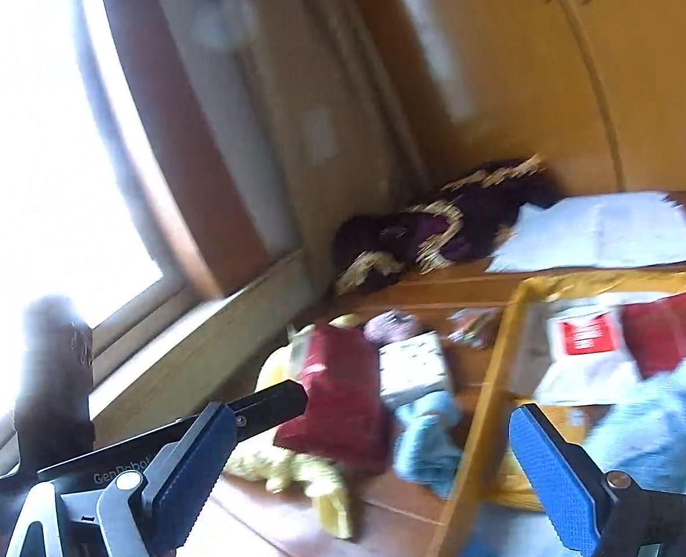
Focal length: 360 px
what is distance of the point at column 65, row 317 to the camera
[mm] about 130 mm
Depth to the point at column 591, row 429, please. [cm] about 16.0 cm
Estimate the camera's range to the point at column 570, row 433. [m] about 0.162 m
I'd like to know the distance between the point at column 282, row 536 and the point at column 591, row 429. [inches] about 8.8 in
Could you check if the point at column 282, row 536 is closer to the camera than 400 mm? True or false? true
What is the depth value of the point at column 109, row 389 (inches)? about 14.2 in
